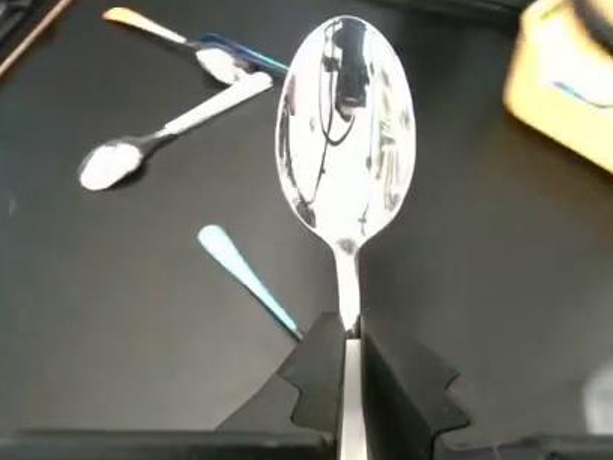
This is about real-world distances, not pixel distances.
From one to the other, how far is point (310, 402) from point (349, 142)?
0.221 feet

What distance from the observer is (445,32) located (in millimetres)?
479

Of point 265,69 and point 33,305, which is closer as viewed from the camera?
point 33,305

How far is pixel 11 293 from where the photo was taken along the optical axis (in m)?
0.308

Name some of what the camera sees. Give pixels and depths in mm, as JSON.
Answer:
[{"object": "silver spoon", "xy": [343, 128], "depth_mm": 115}]

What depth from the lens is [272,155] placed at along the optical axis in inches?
15.09

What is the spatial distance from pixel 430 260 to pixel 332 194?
0.785ft

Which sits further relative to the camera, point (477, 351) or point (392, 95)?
point (477, 351)

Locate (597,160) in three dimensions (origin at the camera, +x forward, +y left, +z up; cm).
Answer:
(38.9, -23.1, 5.5)

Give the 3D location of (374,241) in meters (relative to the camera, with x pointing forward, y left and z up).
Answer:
(0.345, -0.048, -0.008)

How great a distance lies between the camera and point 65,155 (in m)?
0.373

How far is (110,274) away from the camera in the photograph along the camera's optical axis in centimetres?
32.0

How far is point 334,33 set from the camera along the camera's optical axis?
117 millimetres

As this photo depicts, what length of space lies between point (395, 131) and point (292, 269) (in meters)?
0.220

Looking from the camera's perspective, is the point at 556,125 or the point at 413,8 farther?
the point at 413,8

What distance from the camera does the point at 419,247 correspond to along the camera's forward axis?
344 mm

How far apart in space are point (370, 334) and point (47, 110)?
1.305ft

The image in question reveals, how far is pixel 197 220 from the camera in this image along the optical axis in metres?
0.347
